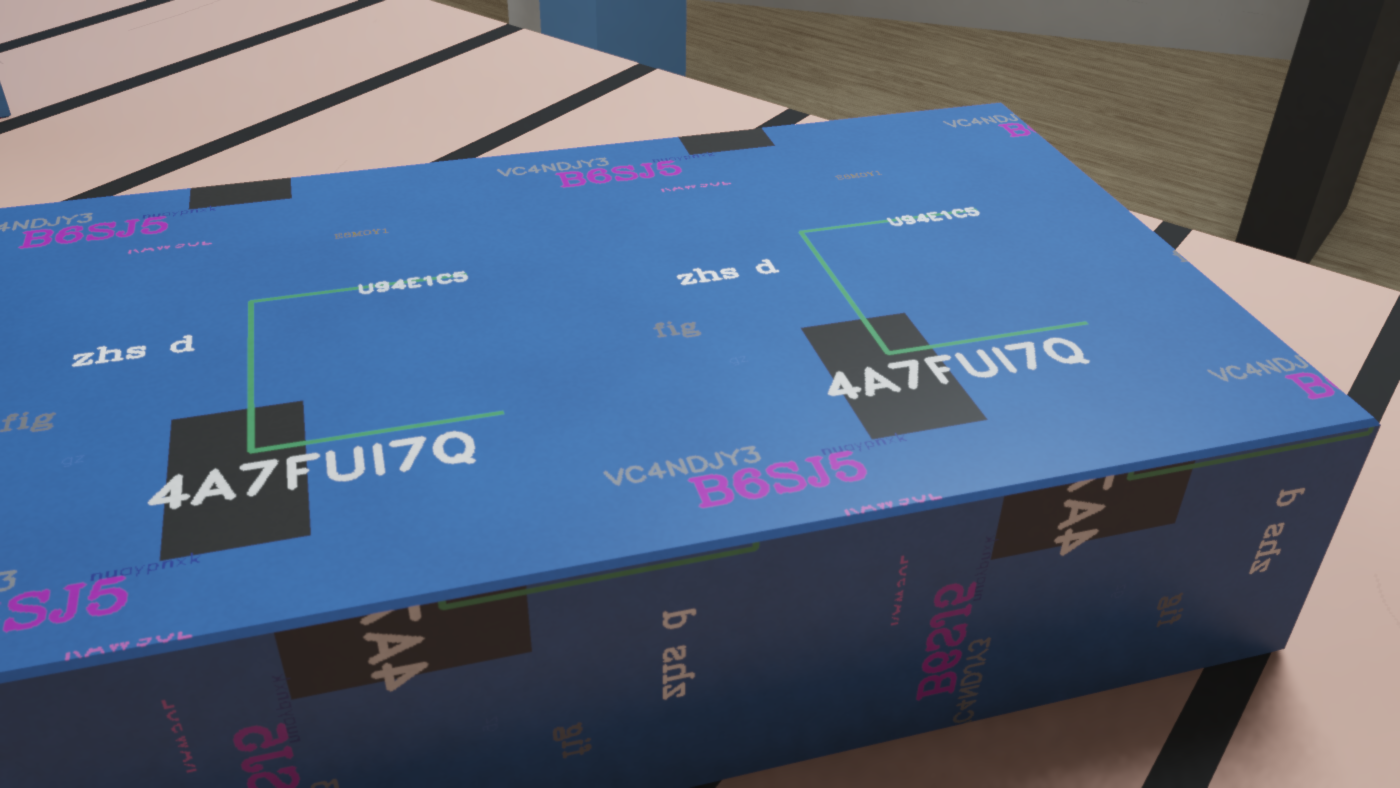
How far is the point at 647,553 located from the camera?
0.143m

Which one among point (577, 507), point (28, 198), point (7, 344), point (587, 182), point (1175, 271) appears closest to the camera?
point (577, 507)

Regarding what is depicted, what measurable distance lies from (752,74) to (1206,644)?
203.5cm

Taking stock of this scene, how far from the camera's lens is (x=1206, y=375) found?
174 millimetres

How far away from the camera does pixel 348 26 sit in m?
0.404

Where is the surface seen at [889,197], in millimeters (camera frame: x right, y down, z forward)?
(33, -34, 216)

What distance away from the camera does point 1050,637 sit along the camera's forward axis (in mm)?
174

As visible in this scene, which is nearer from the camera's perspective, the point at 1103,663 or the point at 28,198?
the point at 1103,663

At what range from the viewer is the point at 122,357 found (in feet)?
0.567

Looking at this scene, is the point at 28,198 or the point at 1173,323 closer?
the point at 1173,323

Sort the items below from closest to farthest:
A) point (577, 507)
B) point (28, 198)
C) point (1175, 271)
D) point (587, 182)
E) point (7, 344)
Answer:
point (577, 507)
point (7, 344)
point (1175, 271)
point (587, 182)
point (28, 198)

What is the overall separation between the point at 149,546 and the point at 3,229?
8.8cm

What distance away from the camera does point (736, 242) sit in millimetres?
202

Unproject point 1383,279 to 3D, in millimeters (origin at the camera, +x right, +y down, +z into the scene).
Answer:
(885, -148, 1617)

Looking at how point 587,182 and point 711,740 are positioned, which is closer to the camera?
point 711,740

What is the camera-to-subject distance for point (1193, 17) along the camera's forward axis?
223.5cm

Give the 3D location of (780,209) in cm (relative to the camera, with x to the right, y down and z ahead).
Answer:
(1.4, -3.1, 21.2)

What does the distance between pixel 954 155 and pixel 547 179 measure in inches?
2.94

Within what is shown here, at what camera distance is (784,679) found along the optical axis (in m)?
0.163

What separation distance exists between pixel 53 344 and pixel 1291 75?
1.482 metres

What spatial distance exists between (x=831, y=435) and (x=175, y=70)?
0.954 ft

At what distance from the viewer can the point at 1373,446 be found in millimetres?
236

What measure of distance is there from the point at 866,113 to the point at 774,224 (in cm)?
187.1
